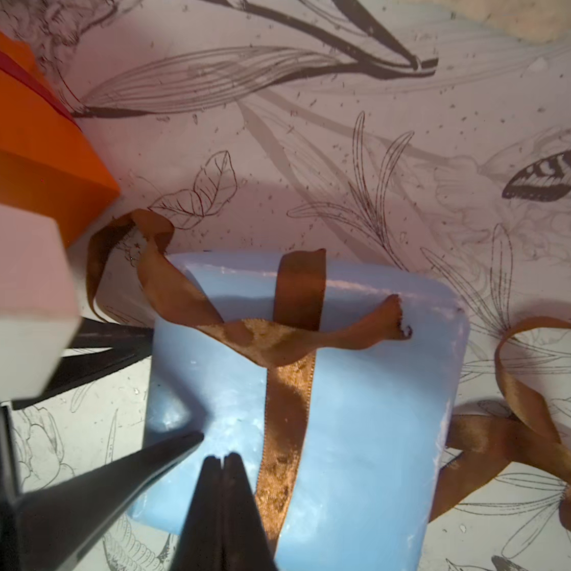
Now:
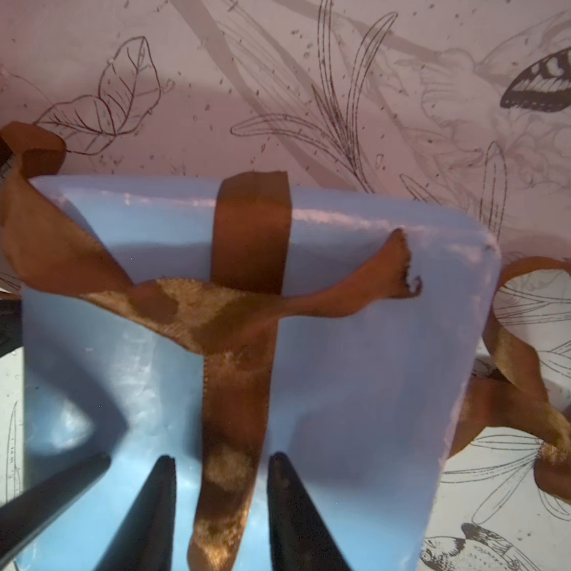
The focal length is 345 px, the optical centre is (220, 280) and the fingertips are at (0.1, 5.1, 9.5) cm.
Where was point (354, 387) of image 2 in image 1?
[368, 402]
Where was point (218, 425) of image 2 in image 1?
[274, 419]
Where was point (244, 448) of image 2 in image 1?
[291, 437]
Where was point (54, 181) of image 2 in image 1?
[180, 257]
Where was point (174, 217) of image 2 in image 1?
[251, 281]
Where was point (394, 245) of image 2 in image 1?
[390, 305]
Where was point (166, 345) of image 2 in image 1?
[243, 361]
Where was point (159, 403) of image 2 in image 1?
[236, 402]
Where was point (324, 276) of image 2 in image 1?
[346, 322]
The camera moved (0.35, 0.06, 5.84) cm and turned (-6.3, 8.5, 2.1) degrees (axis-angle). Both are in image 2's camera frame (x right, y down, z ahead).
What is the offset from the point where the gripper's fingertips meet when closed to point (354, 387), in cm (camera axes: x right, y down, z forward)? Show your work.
In image 1: (368, 402)
Lens distortion: small
Corrected for the turn = (368, 402) rotated by (6.3, -8.5, -2.1) degrees = (310, 352)
Parallax in x = 310 - 354 = -44 px
Pixels from centre = 310 - 220 = 90 px
Depth = (focal length * move right - pixels from centre * move ahead) / parallax = (345 * 0.35 - 90 * 5.84) / (-44) = (120.75 - 525.6) / (-44) = -404.85 / (-44) = 9.2 cm
Right of the camera ≈ 3.6 cm
Down from the camera ≈ 2.7 cm
Offset = (right, down, depth) - fingertips = (3.6, 2.7, 9.2) - (0.1, 5.1, 9.5) = (3.5, -2.4, -0.3) cm
Would closing now pinch that exact spot? no
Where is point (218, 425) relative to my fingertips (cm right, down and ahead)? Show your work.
In image 1: (274, 419)
Lens distortion: small
Corrected for the turn = (274, 419) rotated by (6.3, -8.5, -2.1) degrees = (225, 374)
Parallax in y = 374 - 425 = -51 px
Pixels from centre = 374 - 280 = 94 px
Depth = (focal length * move down - pixels from centre * move ahead) / parallax = (345 * 0.06 - 94 * 5.84) / (-51) = (20.7 - 548.96) / (-51) = -528.26 / (-51) = 10.4 cm
Right of the camera ≈ -0.1 cm
Down from the camera ≈ 4.1 cm
Offset = (right, down, depth) - fingertips = (-0.1, 4.1, 10.4) - (0.1, 5.1, 9.5) = (-0.2, -1.0, 0.9) cm
Would closing now pinch that exact spot? maybe
